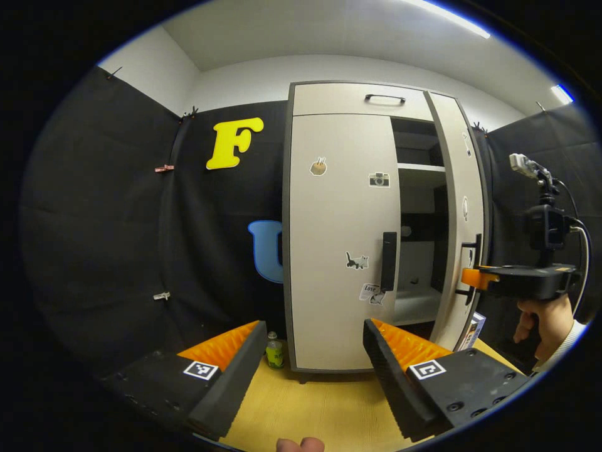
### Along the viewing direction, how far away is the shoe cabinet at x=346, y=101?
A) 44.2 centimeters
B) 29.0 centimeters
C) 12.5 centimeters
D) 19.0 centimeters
A

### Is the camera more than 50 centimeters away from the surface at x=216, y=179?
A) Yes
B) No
A

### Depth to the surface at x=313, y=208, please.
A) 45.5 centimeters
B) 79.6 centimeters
A

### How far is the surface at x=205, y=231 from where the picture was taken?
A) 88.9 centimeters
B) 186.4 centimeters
A

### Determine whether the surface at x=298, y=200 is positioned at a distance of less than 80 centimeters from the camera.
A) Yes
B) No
A

